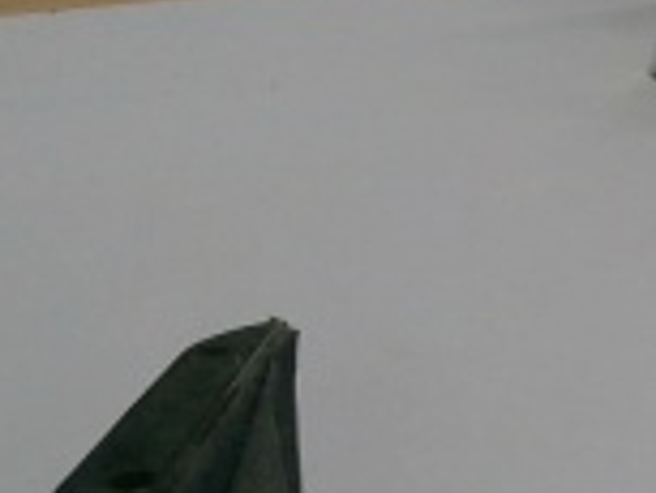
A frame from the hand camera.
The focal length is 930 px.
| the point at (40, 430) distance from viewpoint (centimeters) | 21.4 |
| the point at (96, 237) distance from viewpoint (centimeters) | 27.0 |
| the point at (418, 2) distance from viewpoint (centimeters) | 40.7 |
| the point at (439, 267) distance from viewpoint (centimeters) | 26.4 |
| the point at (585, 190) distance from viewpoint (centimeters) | 29.8 |
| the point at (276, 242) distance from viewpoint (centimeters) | 27.1 |
